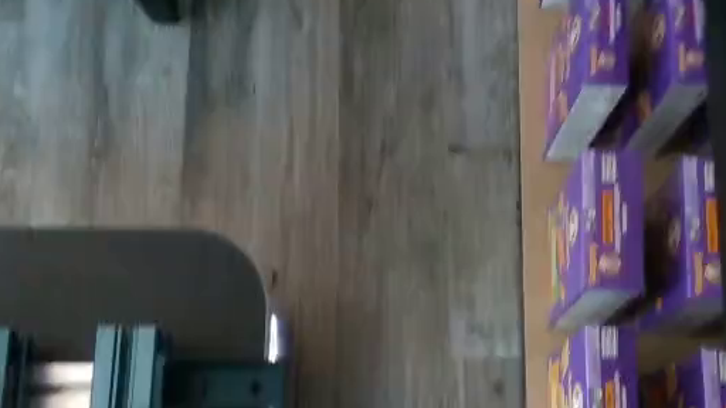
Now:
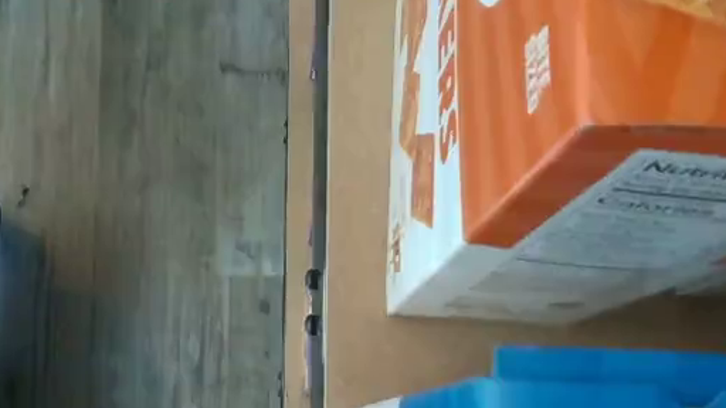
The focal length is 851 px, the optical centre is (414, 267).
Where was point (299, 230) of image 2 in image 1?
[540, 312]
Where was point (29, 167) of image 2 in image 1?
[277, 253]
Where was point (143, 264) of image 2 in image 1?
[382, 345]
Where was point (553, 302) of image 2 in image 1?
out of view
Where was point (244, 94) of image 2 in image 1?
[474, 175]
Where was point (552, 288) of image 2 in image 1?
out of view
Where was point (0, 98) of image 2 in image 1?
[249, 187]
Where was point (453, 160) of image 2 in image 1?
out of view
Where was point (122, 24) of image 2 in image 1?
[358, 113]
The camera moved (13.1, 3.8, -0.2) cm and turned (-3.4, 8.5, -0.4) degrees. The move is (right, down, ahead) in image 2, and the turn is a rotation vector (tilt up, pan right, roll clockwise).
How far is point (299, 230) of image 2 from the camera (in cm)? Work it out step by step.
Same point in image 1: (540, 312)
Lens distortion: small
Corrected for the turn = (540, 312) rotated by (3.4, -8.5, 0.4) degrees = (413, 262)
Disparity in x = 413 - 299 = 114 px
Pixels from centre = 413 - 414 = -1 px
Depth = (focal length * move right - pixels from centre * move ahead) / disparity = (851 * 13.1 - (-1) * (-0.2)) / 114 = (11148.1 - 0.2) / 114 = 11147.9 / 114 = 97.8 cm
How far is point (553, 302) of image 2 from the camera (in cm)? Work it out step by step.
Same point in image 1: out of view, so can't triangulate
Estimated depth: about 28.0 cm
